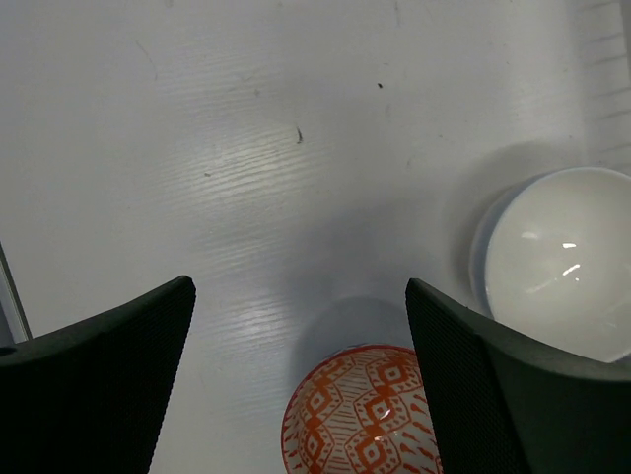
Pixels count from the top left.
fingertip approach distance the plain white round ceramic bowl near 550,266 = 0.087 m.
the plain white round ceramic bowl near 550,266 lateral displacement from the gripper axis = Right: 0.181 m.
